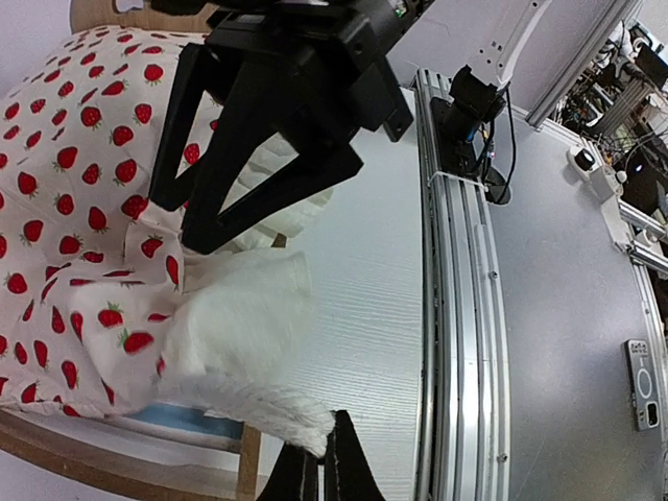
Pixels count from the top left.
How far off is point (x=61, y=154) from whoever took this picture?
a. 302 mm
b. 432 mm
c. 212 mm
=> c.
How far off is point (x=328, y=276) from whoever took this picture?
a. 2002 mm
b. 913 mm
c. 190 mm
d. 416 mm
=> d.
How far off is point (x=293, y=48) from whoever took this picture?
a. 158 mm
b. 107 mm
=> b.
How far off is point (x=81, y=343) from whoever took this picture?
a. 220 mm
b. 554 mm
c. 349 mm
d. 139 mm
=> d.
How far off is point (x=448, y=379) from whoever took this picture?
a. 374 mm
b. 205 mm
c. 682 mm
d. 1242 mm
=> a.
How far off is point (x=431, y=319) from whoever took this picture?
a. 418 mm
b. 221 mm
=> a.
